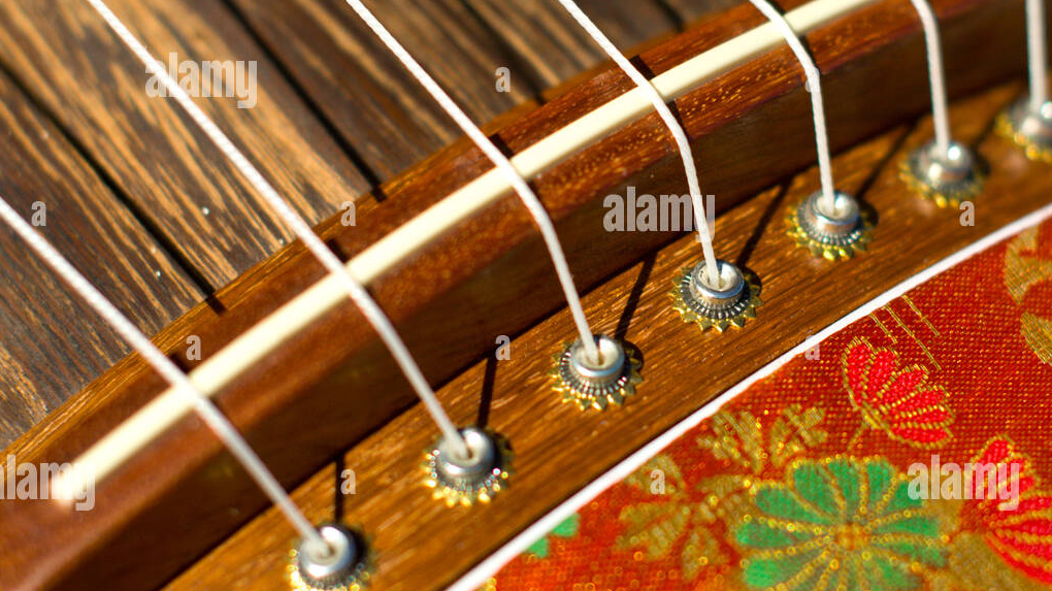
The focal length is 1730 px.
Which of the spot at (221, 421) or the spot at (260, 132) is the shorter distance from the camera?
spot at (221, 421)
Which of the spot at (1034, 153) or the silver grommet at (596, 373) is the shorter distance from the camera?
silver grommet at (596, 373)
Please tell me the depth of the spot at (103, 89) as seen from the camera. Answer in millimeters. Leave out the unit.
221
